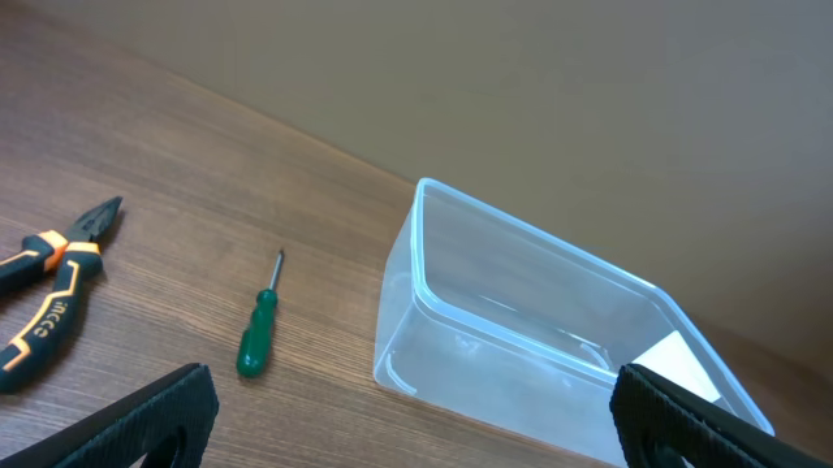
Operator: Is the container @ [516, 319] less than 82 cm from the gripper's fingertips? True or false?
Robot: True.
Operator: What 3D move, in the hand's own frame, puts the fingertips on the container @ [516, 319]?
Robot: Right 4 in, then down 8 in, then forward 11 in.
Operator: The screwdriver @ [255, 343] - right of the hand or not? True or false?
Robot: False.
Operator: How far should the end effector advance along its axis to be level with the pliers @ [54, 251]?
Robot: About 6 in.
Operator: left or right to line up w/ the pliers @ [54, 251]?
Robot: Left.
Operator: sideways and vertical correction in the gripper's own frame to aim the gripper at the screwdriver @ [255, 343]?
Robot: Left 4 in, then down 4 in.
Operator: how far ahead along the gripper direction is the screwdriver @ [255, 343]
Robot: About 6 in.
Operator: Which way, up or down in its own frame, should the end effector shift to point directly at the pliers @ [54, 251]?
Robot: Down.
